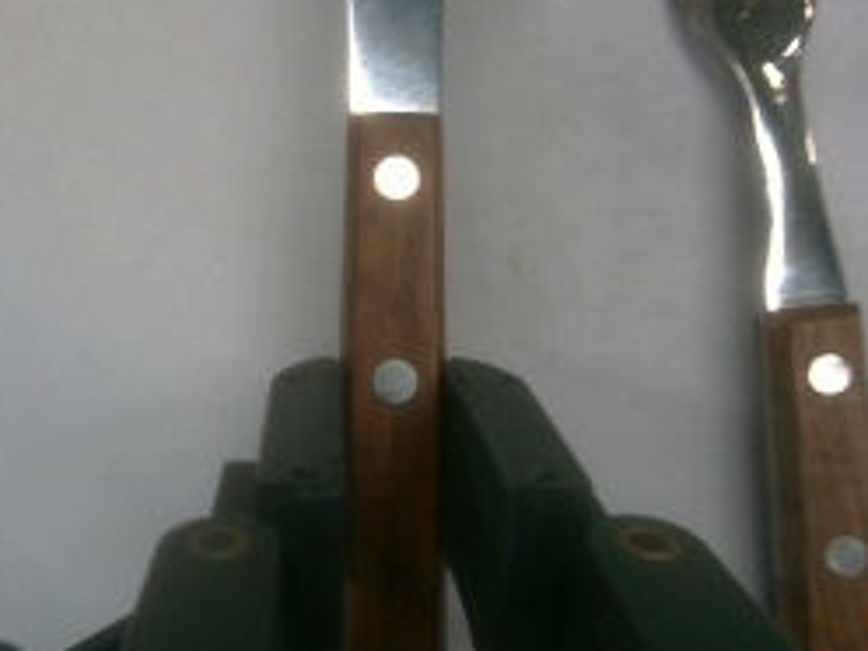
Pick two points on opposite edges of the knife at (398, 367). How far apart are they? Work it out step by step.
Physical size ≈ 1.1 cm
Opposite edges: (344, 367), (442, 367)
Size in the image = 442 - 344 = 98 px
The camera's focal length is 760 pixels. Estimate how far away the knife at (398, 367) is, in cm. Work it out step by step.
Depth = focal length × physical size / size in the image = 760 × 1.1 / 98 = 8.5 cm
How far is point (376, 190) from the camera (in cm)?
8.7
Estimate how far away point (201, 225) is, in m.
0.133
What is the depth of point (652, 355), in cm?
12.7
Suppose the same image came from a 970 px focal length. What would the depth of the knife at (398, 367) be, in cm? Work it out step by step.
Depth = focal length × physical size / size in the image = 970 × 1.1 / 98 = 10.9 cm
